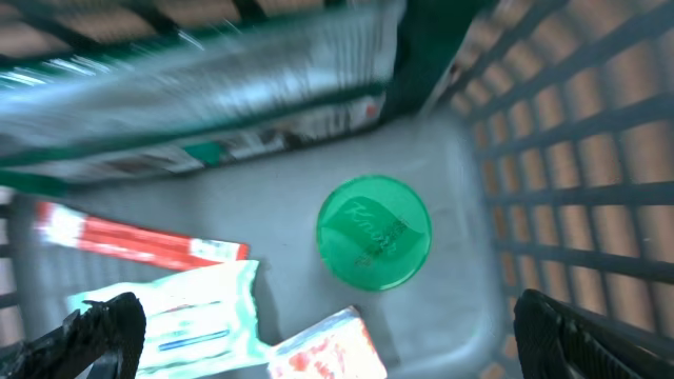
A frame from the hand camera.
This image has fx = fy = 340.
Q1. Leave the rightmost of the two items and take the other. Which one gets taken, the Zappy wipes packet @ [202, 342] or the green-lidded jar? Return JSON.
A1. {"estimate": "the Zappy wipes packet"}

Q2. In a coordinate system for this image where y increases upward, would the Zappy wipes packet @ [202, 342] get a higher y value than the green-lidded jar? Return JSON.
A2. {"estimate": "no"}

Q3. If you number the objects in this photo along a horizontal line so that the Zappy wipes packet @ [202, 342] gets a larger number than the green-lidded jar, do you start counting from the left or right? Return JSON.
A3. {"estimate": "right"}

